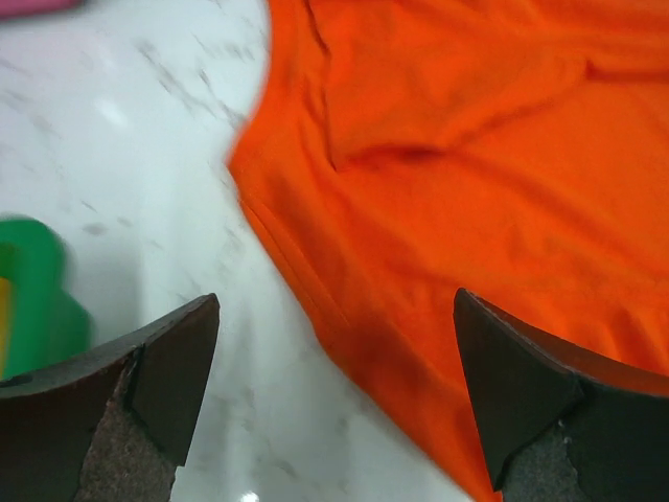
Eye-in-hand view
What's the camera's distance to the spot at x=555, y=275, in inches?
8.3in.
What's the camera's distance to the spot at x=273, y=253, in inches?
8.2in.
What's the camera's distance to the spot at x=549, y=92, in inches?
10.3in.
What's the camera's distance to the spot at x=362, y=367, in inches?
7.0in.
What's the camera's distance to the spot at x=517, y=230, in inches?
8.8in.
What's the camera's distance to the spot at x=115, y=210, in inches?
8.6in.
